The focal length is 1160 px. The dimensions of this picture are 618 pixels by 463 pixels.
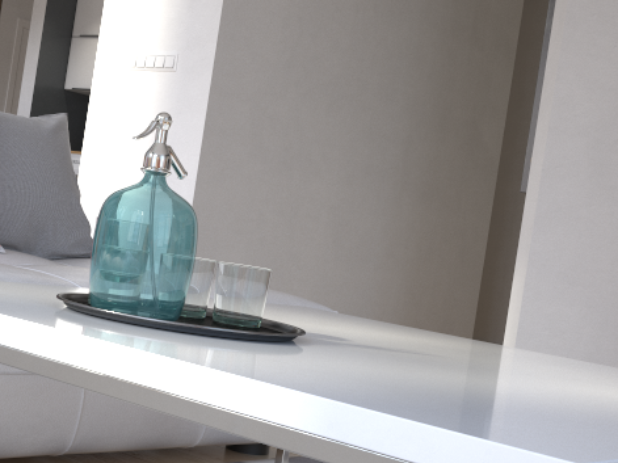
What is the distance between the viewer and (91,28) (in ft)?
28.0

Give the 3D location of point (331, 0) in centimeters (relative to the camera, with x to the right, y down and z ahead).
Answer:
(10, -109, 551)

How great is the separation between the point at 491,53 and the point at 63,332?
579 centimetres

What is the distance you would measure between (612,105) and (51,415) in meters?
3.00

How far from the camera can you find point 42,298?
5.12 feet

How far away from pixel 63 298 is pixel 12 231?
1675 mm

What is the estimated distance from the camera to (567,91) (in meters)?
4.65

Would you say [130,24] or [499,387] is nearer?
[499,387]

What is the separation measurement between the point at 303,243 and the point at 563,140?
143 centimetres

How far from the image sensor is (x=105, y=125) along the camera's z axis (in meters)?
5.29

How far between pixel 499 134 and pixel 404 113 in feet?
3.33

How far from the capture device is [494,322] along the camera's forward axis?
8.04 metres

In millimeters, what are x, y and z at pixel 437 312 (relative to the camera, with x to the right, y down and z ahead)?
(717, 457, 6590)

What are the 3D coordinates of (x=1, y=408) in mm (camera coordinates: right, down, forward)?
(-603, 348, 2250)

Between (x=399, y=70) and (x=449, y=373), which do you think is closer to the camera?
(x=449, y=373)

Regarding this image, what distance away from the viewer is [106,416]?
8.15 ft

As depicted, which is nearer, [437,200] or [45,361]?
[45,361]

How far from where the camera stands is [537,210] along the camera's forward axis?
463cm

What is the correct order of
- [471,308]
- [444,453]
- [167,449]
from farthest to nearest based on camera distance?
[471,308] > [167,449] > [444,453]

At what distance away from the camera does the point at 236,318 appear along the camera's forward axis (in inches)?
61.8

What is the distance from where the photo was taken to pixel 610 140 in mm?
4668

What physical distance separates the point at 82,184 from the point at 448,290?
2321 mm

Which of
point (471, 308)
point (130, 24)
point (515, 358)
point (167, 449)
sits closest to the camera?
point (515, 358)
